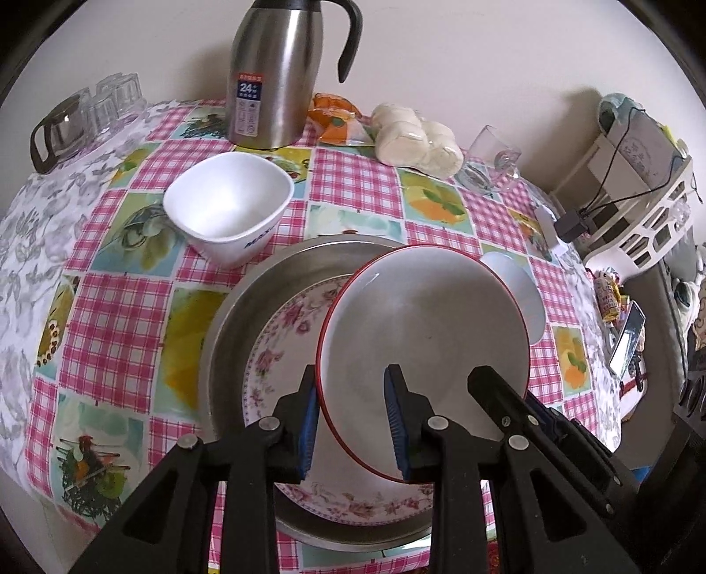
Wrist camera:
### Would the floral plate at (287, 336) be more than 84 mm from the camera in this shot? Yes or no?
yes

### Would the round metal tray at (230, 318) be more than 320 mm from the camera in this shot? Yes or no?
no

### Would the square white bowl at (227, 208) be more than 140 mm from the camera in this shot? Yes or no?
yes

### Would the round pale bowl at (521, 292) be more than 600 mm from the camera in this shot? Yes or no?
no

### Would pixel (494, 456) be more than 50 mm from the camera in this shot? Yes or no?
yes

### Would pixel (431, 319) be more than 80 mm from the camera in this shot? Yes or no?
yes

